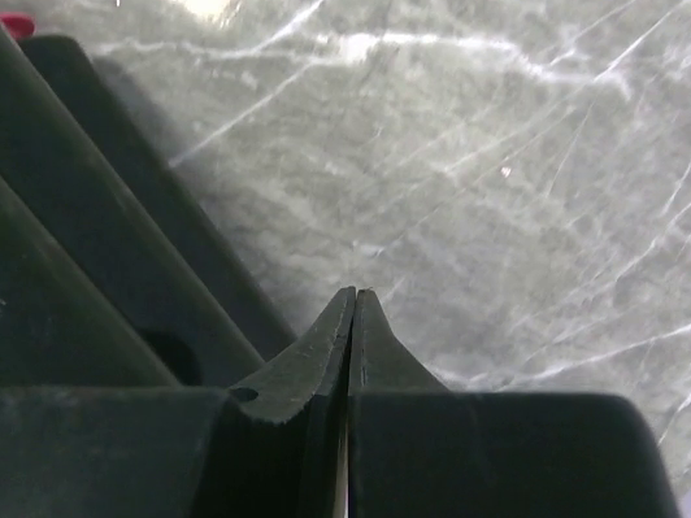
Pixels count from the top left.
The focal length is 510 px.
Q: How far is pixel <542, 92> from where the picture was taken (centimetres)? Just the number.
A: 25.9
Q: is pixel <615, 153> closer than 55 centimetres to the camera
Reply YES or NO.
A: YES.
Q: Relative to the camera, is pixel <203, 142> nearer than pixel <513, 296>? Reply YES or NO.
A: YES.
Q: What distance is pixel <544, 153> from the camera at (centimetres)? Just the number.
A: 27.0
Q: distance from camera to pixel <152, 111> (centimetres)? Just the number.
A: 24.6
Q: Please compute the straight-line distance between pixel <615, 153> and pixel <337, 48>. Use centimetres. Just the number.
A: 16.3
